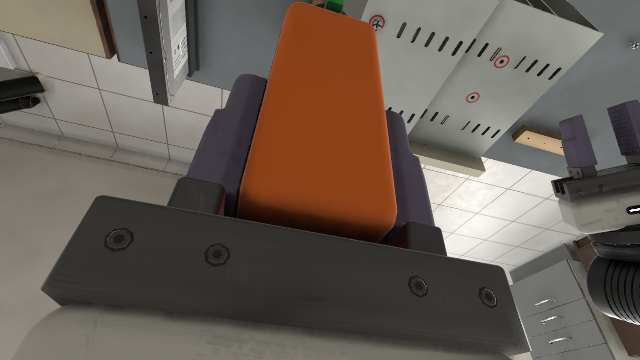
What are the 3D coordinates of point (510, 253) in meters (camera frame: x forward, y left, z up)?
(2.646, -1.613, -0.622)

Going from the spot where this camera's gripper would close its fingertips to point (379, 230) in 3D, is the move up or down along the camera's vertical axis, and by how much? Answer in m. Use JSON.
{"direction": "down", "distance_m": 0.034}

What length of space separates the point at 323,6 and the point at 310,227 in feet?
0.403

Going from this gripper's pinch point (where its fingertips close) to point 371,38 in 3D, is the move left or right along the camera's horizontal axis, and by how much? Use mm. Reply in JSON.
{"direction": "right", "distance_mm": 25}

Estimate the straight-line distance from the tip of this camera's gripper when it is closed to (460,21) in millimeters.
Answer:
197

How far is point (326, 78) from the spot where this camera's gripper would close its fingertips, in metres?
0.028

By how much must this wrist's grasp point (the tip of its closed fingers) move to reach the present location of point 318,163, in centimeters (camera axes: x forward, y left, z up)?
(-4.8, -0.2, -1.7)

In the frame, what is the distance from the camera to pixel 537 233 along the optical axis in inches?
93.65

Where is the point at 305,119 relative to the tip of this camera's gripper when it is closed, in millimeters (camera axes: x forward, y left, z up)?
(-39, 1, -3)

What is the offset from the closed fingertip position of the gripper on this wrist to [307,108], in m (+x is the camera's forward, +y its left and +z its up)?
(-0.036, 0.001, 0.001)

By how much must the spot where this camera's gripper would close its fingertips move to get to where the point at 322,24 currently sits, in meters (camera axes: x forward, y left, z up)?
(-0.002, -0.004, 0.043)

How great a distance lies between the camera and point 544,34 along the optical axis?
0.878 ft

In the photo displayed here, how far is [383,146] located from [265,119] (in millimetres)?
35

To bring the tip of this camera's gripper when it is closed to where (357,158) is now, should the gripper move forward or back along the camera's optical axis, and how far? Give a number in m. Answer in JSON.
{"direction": "back", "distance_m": 0.043}

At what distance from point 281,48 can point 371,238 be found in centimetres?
7.5

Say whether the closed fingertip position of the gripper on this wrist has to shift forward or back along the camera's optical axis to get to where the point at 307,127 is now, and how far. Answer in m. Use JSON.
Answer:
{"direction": "back", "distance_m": 0.041}

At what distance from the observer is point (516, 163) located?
0.623m

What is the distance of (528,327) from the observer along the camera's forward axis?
2529mm

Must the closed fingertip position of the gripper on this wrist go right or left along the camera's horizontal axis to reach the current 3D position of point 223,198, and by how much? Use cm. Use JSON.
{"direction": "left", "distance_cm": 2.1}

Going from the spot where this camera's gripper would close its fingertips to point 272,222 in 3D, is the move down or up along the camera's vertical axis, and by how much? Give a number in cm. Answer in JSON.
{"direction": "down", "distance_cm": 3.2}
